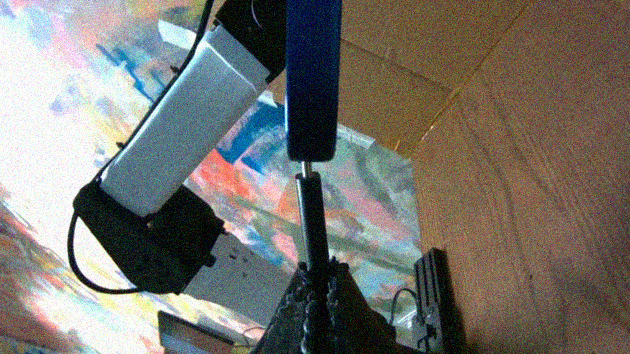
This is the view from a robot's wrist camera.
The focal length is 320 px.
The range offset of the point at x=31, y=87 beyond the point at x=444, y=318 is 50 centimeters.
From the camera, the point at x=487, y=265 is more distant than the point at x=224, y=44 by 22 centimeters.
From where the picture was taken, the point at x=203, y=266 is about 31 centimeters away.
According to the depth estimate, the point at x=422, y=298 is 51 centimeters from the camera.
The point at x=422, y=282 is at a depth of 53 centimeters.
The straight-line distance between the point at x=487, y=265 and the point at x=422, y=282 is 12 centimeters.
